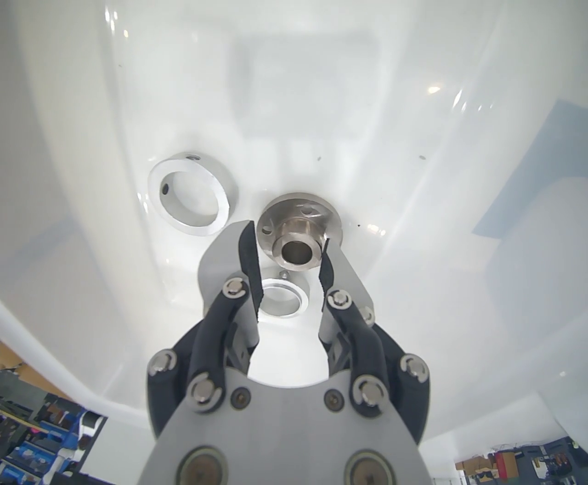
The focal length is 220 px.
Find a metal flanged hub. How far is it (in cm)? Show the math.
Position in the image: (298, 229)
Edges: (271, 258), (326, 201)
Size in pixels = sqrt((326 - 271)^2 + (258 - 201)^2) = 79 px
True size: about 4.8 cm
Distance = focal length * true size / size in pixels = 220 * 4.8 / 79 = 13.4 cm
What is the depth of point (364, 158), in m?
0.12
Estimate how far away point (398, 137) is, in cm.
10.9
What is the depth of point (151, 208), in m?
0.15
